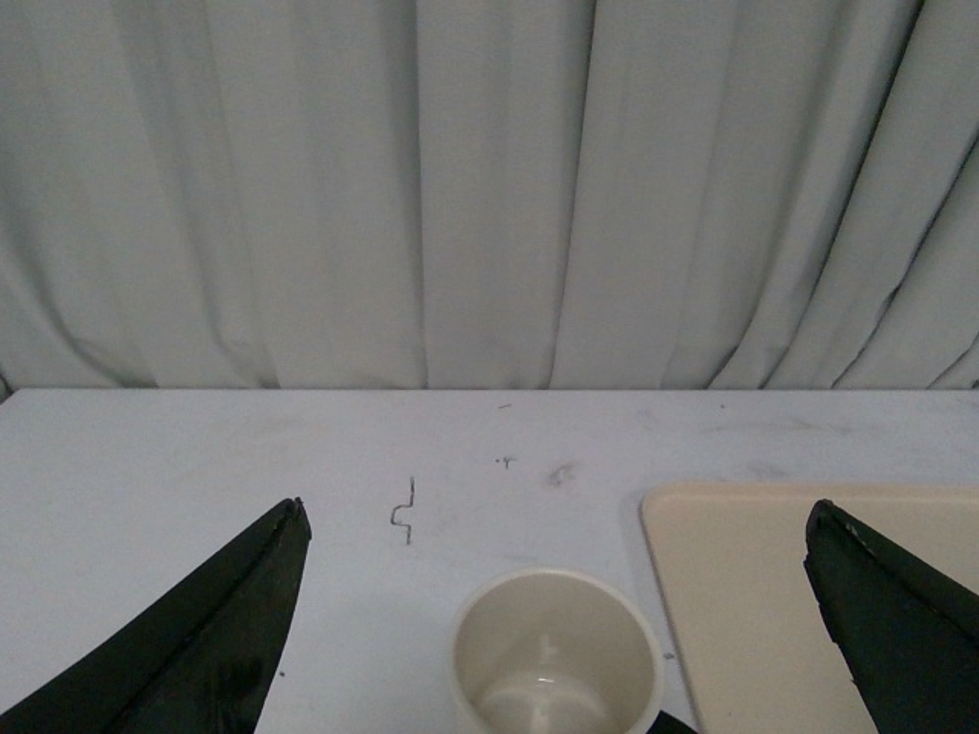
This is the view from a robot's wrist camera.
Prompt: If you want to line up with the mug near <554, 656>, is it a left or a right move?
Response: right

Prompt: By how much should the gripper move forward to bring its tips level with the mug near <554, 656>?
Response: 13.6 centimeters

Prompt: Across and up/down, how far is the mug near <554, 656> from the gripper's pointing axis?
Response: 2.8 centimeters right / 23.3 centimeters down

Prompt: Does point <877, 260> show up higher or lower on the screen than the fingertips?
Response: higher

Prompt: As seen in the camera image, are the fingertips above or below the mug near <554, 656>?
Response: above

